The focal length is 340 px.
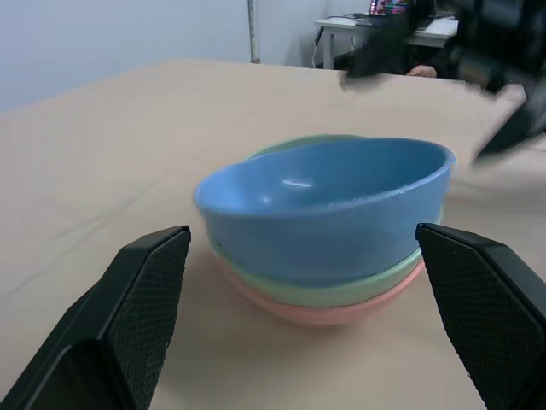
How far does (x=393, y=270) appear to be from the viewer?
15.5cm

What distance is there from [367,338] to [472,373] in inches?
5.07

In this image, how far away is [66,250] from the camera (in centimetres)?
28.2

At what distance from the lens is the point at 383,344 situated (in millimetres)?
193

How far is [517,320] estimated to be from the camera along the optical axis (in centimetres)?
6.1

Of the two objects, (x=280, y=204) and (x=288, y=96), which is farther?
(x=288, y=96)

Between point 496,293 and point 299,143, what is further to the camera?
point 299,143

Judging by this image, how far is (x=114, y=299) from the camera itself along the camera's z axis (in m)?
0.061

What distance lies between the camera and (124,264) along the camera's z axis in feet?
0.232

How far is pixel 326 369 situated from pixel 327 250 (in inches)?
3.34

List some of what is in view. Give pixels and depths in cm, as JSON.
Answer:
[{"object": "pink bowl", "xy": [324, 313], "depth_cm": 16.6}, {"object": "green bowl", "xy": [345, 291], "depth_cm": 15.4}]

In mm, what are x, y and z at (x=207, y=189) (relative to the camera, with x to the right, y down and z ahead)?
(-40, -11, 208)

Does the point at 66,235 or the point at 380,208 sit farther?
the point at 66,235

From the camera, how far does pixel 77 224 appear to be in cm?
31.2

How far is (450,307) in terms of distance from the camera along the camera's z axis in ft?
0.275

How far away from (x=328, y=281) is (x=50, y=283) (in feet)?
0.723

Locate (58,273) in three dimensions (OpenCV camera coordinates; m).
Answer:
(-0.168, 0.053, 0.261)

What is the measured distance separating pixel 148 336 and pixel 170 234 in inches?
1.08
